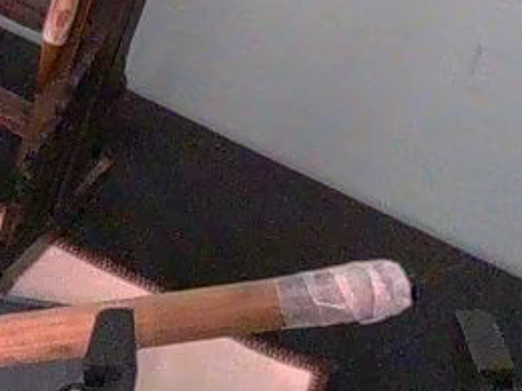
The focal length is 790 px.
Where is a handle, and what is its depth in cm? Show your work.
Location: (364, 293)
Opposite edges: (184, 292), (190, 339)
Apparent span = √((190 - 184)² + (339 - 292)²) = 47 px
True span ≈ 1.2 cm
Distance = focal length × true span / apparent span = 790 × 1.2 / 47 = 20.2 cm
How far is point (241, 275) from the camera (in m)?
0.375
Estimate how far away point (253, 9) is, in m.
0.458
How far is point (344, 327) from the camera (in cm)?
37.0
